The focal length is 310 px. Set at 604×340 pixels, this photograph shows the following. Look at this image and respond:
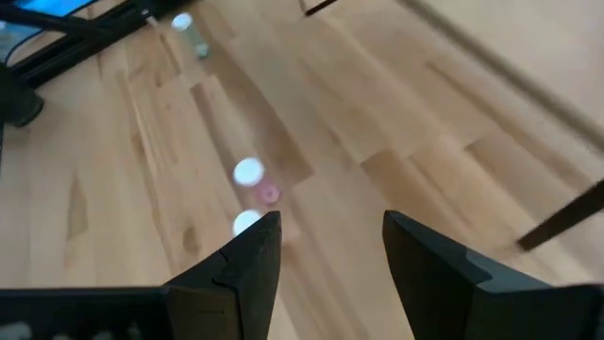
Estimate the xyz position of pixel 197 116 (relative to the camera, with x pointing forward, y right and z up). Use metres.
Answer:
(0.416, -0.151, 0.072)

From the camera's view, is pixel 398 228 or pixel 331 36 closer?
pixel 398 228

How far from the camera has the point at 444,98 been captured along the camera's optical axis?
33.6 centimetres

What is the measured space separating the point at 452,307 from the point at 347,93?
1.085 ft

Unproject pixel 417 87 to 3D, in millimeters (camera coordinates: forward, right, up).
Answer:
(351, 126, 95)

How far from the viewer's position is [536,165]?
11.01 inches

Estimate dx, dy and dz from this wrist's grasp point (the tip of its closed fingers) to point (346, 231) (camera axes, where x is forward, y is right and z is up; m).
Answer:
(0.186, 0.027, -0.041)

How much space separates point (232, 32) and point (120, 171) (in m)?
0.267

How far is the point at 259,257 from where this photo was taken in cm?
7.2

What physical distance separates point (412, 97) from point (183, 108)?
0.307m

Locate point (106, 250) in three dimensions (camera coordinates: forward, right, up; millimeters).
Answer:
(352, -235, -94)

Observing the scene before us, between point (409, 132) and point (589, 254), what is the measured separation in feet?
0.588

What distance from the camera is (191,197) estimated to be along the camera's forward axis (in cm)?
35.8

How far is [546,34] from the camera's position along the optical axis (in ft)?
1.119

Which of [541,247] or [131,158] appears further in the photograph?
[131,158]

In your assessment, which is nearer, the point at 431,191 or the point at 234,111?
the point at 431,191

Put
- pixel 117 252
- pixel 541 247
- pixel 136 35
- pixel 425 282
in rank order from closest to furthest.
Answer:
1. pixel 425 282
2. pixel 541 247
3. pixel 117 252
4. pixel 136 35

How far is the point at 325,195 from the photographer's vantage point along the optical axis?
31.8 cm

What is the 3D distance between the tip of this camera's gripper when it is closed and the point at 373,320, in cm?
18.7

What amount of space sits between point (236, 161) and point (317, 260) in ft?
0.506

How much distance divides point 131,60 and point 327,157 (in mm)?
407

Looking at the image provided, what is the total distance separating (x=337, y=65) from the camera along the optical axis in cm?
39.6

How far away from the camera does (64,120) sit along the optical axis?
487mm

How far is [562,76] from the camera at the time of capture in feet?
1.029

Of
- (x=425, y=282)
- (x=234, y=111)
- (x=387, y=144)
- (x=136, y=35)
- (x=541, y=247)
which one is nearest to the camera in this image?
(x=425, y=282)

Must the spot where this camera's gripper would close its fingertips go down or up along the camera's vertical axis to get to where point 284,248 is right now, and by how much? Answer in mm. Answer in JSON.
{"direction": "down", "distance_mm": 60}

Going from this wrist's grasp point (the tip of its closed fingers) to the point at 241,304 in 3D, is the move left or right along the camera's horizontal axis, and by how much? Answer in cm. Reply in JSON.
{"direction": "left", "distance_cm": 2.4}
